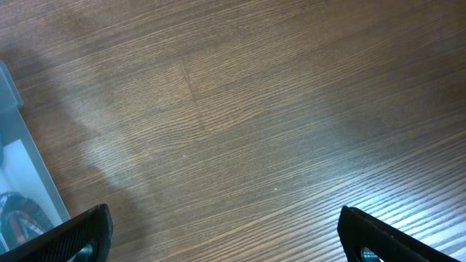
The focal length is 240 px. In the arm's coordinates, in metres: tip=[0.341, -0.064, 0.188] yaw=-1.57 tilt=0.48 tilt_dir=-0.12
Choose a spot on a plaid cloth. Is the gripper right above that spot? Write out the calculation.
Plaid cloth: pixel (25, 221)
Going straight down, the gripper lands at: (220, 165)
Offset right in the image ≈ -0.201 m
Offset up in the image ≈ -0.055 m
Image right, in the arm's axes = (cos(yaw), sin(yaw)) = (cos(-1.57), sin(-1.57)) = (0.001, -1.000)
Image up, in the arm's axes = (-sin(yaw), cos(yaw)) = (1.000, 0.001)
Move = offset right × image right + offset up × image up = -0.201 × (0.001, -1.000) + (-0.055) × (1.000, 0.001) = (-0.055, 0.201) m
Target = tip + move = (0.341, -0.064) + (-0.055, 0.201) = (0.286, 0.137) m
Length of the move = √((-0.055)² + 0.201²) = 0.208 m
Lined up (within 0.02 m)? 0.208 ≥ 0.02, so no
